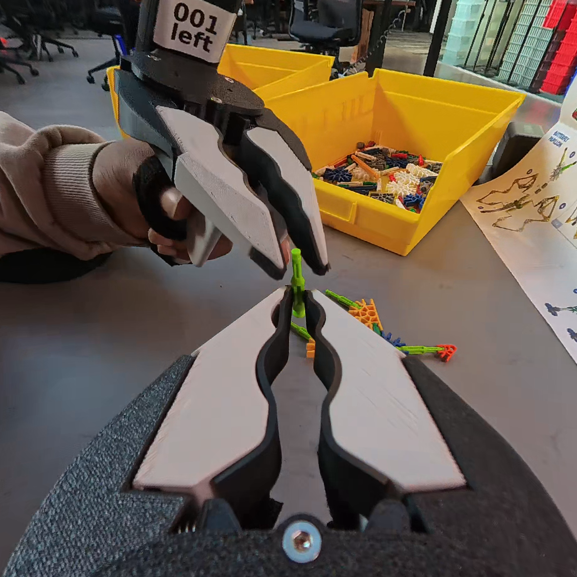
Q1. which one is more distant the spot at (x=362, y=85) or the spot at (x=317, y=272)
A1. The spot at (x=362, y=85)

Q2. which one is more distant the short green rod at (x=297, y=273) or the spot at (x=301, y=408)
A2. The spot at (x=301, y=408)

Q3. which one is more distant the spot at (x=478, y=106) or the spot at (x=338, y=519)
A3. The spot at (x=478, y=106)

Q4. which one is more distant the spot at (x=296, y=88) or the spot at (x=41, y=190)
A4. The spot at (x=296, y=88)

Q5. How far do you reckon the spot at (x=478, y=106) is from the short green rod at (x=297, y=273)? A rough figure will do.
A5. 478 mm

